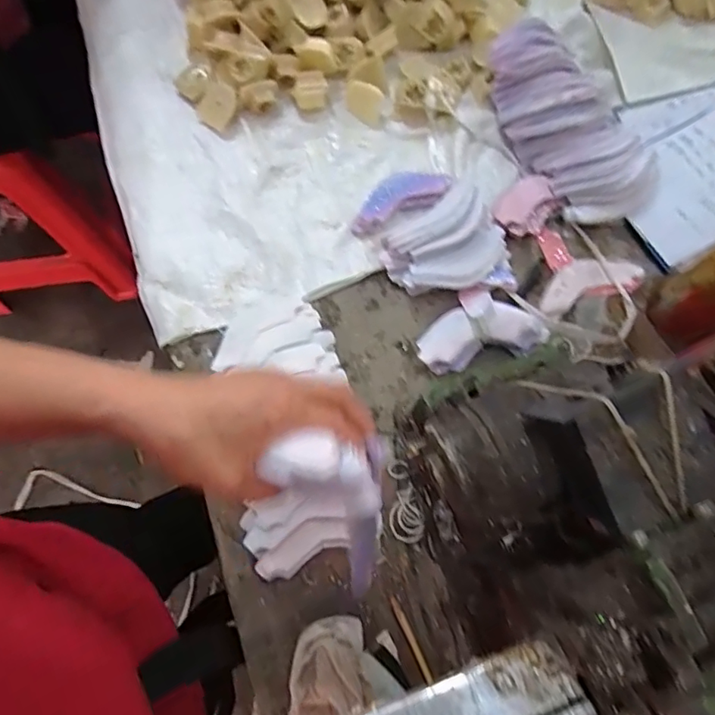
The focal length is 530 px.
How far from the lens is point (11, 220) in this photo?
1.35m

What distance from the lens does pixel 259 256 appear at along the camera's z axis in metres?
0.58

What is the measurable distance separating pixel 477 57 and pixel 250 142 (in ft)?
1.01

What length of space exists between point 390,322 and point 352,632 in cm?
30.5

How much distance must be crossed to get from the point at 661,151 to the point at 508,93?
0.636 feet

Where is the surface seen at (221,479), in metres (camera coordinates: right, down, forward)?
(-0.072, 0.065, 0.281)

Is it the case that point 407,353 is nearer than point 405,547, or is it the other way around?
point 405,547

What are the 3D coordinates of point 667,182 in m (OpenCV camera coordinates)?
(0.362, -0.204, 0.615)

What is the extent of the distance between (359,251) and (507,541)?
0.33m

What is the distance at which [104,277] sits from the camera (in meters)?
1.19

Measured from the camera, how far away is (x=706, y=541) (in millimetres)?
302

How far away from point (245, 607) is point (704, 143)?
2.368 ft

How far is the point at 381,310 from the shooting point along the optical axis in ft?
1.89

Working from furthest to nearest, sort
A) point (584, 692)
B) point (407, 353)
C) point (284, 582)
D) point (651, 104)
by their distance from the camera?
point (651, 104), point (407, 353), point (284, 582), point (584, 692)

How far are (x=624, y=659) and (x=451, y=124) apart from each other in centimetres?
56.9

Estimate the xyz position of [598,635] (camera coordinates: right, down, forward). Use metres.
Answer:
(0.131, 0.151, 0.286)

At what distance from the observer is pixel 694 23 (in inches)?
27.99

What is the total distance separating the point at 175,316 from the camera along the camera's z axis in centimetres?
55.7

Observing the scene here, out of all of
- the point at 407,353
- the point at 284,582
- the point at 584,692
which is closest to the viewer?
the point at 584,692

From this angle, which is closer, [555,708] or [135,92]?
[555,708]

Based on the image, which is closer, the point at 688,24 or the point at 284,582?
the point at 284,582

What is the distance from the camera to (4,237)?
135.3 centimetres

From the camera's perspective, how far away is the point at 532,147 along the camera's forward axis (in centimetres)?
61.5
